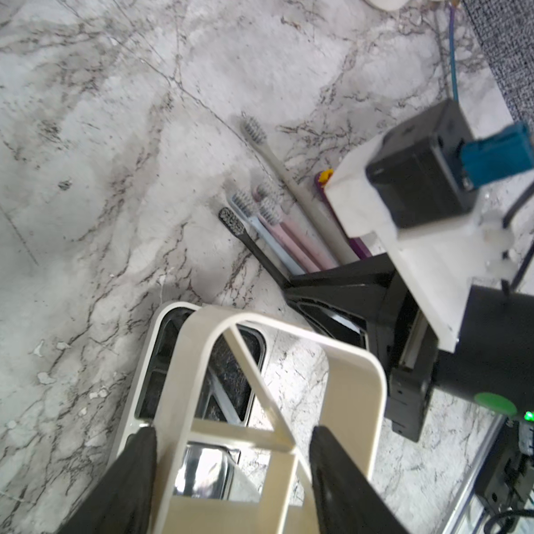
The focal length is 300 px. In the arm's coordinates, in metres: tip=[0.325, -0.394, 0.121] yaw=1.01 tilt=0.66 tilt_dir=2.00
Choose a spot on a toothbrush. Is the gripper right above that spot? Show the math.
Toothbrush: at (330, 232)
Where the gripper would land: (165, 368)
Error right in the image ≈ 0.132 m
Error up in the image ≈ 0.090 m
Image right, in the arm's axes = (cos(yaw), sin(yaw)) = (cos(1.01), sin(1.01)) = (0.532, 0.847)
Image up, in the arm's axes = (-sin(yaw), cos(yaw)) = (-0.847, 0.532)
Move = error right × image right + error up × image up = 0.132 × (0.532, 0.847) + 0.090 × (-0.847, 0.532) = (-0.006, 0.160) m
Goal = tip + move = (0.325, -0.394) + (-0.006, 0.160) = (0.319, -0.234) m
Distance to move = √((-0.006)² + 0.160²) = 0.160 m
Lined up (within 0.02 m)? 0.160 ≥ 0.02, so no
